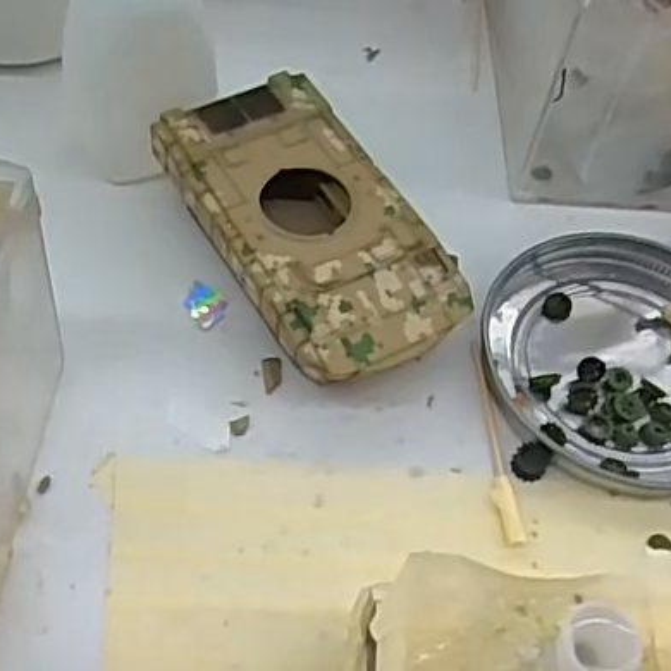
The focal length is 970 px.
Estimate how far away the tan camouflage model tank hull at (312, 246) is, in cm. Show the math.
Opposite edges: (229, 96), (407, 362)
Actual size ≈ 8.9 cm
Size in pixels = √((407 − 229)² + (362 − 96)²) = 320 px
Distance from the camera = focal length × actual size / size in pixels = 970 × 8.9 / 320 = 27.0 cm
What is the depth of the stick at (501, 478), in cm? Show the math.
Opposite edges: (471, 348), (520, 545)
Actual size ≈ 5.2 cm
Size in pixels = √((520 − 471)² + (545 − 348)²) = 203 px
Distance from the camera = focal length × actual size / size in pixels = 970 × 5.2 / 203 = 24.8 cm
